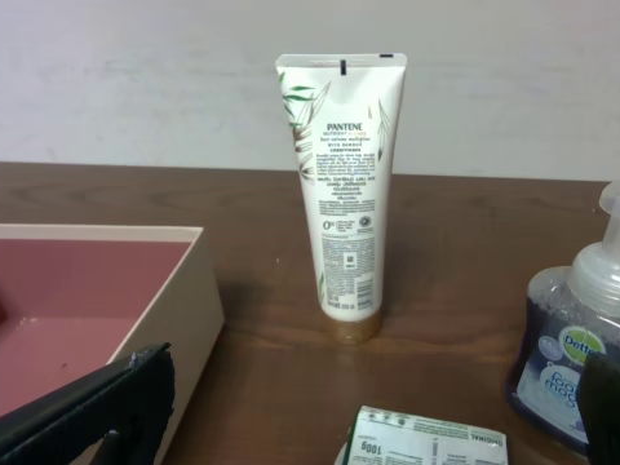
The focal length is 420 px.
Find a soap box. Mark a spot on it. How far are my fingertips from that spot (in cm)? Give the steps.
Where the fingertips would meet: pixel (369, 384), depth ≈ 9.5 cm
Soap box: pixel (429, 443), depth ≈ 22.7 cm
Forward = object depth - fingertip depth = 22.7 - 9.5 = 13.2 cm
Right of the fingertips ≈ 3.2 cm
Down from the fingertips ≈ 8.1 cm
Straight-line distance = √(forward² + right² + down²) = √(13.2² + 3.2² + 8.1²) = 15.8 cm
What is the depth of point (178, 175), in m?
0.609
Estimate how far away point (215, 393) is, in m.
0.288
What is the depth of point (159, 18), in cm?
52.9
